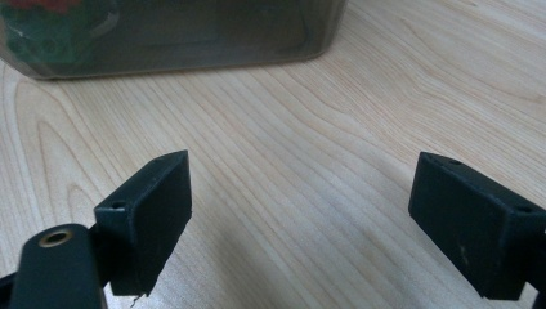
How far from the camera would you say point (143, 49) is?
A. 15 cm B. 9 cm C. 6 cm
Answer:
A
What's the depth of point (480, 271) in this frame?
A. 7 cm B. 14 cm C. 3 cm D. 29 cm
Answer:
A
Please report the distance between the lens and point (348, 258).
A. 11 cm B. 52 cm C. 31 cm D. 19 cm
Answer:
A
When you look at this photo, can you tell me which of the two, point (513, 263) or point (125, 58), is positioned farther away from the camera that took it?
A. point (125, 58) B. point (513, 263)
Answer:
A
